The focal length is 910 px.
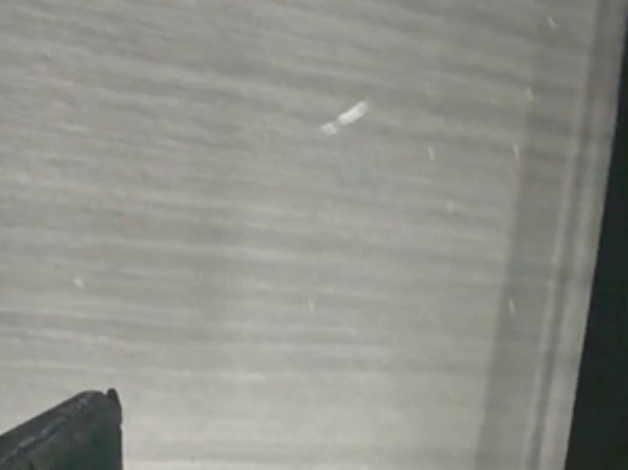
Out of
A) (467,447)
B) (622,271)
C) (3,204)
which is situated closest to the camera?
(3,204)

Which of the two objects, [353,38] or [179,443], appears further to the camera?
[353,38]

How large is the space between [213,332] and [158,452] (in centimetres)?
5.2

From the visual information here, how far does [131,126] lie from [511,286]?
0.179 m

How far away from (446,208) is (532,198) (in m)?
0.044

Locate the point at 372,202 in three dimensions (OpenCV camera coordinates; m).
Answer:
(0.026, -0.013, 0.389)

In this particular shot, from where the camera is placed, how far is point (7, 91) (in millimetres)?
346

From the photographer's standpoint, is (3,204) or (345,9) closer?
(3,204)

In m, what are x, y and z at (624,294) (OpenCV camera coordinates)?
(0.129, 0.025, 0.365)

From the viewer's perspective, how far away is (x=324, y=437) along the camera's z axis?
37.9cm

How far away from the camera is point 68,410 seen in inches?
5.16

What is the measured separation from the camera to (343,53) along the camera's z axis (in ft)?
1.269

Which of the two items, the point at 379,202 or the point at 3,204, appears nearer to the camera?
the point at 3,204

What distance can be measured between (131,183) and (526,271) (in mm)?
179

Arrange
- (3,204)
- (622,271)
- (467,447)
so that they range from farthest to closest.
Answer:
(467,447) → (622,271) → (3,204)

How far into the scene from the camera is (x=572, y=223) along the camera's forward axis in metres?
0.419

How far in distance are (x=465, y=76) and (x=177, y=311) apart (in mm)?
163

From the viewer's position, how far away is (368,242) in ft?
1.272

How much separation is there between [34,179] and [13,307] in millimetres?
48

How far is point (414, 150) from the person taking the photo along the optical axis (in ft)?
1.297

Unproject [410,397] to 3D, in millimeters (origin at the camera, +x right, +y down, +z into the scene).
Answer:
(43, 71, 392)

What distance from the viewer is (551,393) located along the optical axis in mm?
414

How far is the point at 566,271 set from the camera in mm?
417
